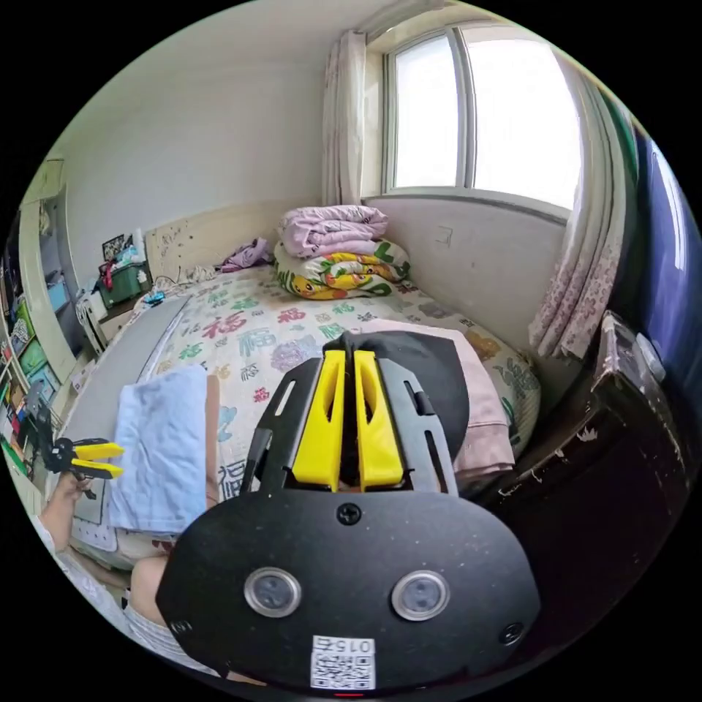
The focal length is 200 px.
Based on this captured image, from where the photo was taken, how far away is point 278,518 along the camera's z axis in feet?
0.138

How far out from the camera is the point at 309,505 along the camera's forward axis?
46mm

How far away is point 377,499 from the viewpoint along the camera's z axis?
47mm
